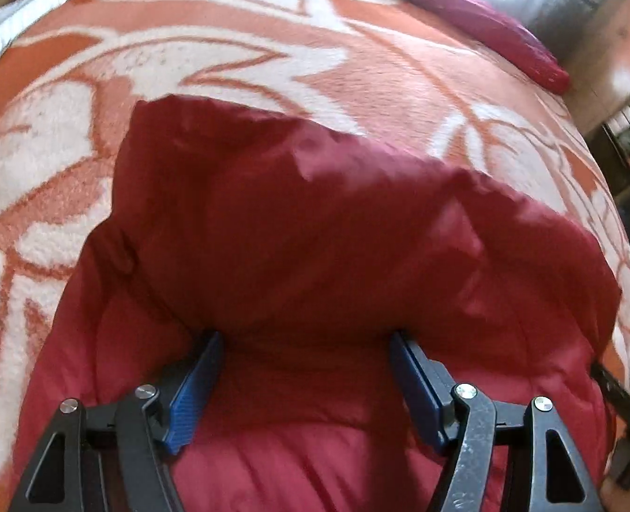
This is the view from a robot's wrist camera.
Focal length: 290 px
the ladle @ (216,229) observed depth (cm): not in frame
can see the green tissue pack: no
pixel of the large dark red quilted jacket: (320,231)
